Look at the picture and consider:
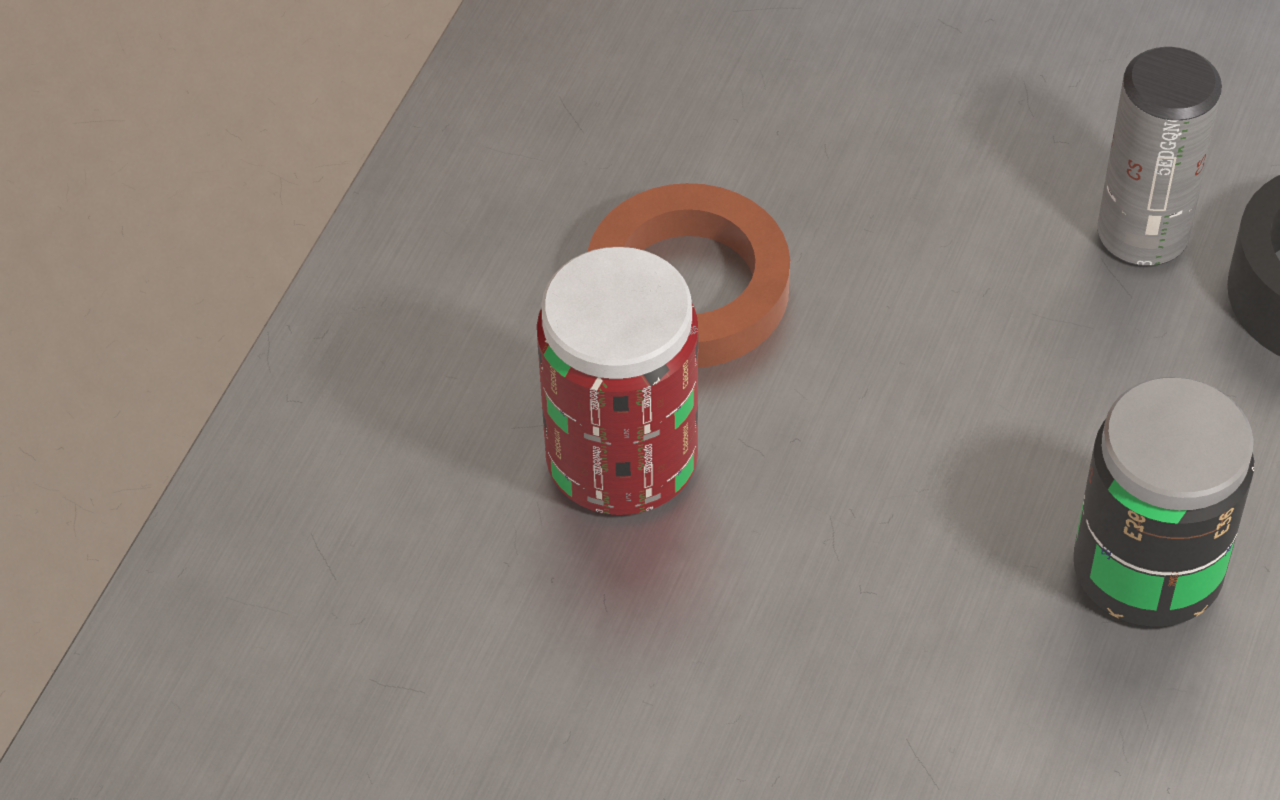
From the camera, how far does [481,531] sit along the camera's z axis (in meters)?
1.56

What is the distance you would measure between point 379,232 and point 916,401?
1.081 feet

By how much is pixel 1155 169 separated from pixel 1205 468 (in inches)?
8.92

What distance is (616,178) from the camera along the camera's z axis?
1.71 m

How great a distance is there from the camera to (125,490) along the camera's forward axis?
2.35 meters

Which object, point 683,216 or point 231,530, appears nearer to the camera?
point 231,530

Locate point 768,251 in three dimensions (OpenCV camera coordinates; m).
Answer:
(0.073, -0.084, 1.645)

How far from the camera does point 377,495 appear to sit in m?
1.58

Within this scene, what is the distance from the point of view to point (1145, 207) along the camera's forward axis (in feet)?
5.31

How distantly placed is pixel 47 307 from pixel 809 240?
98.8 cm

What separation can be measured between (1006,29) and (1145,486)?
44.0 centimetres

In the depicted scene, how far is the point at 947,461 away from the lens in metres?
1.59

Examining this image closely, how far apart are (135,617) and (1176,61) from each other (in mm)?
635

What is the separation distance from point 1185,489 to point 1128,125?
0.816ft

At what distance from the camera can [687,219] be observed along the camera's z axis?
5.484 feet

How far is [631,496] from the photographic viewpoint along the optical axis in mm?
1549

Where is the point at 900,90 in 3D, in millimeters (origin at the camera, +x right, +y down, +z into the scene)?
(157, -186, 1748)

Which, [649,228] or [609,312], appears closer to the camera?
[609,312]

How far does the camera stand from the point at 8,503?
2346 mm

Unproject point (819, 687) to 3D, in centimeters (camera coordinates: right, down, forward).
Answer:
(9.3, 14.9, 150.5)
